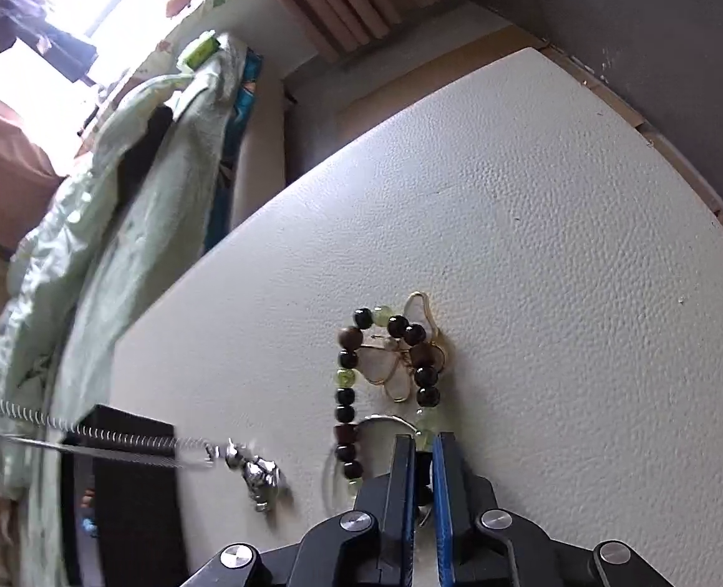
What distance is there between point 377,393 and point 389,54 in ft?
4.722

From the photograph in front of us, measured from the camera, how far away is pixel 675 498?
0.066 meters

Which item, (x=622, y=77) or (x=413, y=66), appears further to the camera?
(x=413, y=66)

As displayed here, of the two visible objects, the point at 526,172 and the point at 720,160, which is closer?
the point at 526,172

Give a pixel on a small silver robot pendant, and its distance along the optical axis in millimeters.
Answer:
(259,475), 153 millimeters

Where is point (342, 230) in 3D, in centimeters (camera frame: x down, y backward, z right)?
(-3.2, -19.2, -1.0)

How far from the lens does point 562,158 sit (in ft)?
0.443

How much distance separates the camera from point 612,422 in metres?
0.088

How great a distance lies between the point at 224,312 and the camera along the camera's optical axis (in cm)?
22.7

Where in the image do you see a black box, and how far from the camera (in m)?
(128,506), 0.160 m

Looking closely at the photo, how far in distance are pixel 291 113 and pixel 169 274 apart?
1.144 m

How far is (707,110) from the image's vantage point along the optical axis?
355 mm

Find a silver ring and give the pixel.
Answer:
[377, 419]

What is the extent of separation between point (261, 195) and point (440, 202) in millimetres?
715

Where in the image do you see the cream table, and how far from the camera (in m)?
(571,306), 0.111 m

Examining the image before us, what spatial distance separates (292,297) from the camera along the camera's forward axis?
0.193 meters

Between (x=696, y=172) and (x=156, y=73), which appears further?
(x=156, y=73)

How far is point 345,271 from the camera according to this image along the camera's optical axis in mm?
178

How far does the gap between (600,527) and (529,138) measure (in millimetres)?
153

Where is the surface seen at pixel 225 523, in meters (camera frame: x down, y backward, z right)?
(0.111, -0.160, -0.073)

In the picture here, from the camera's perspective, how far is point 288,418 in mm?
162
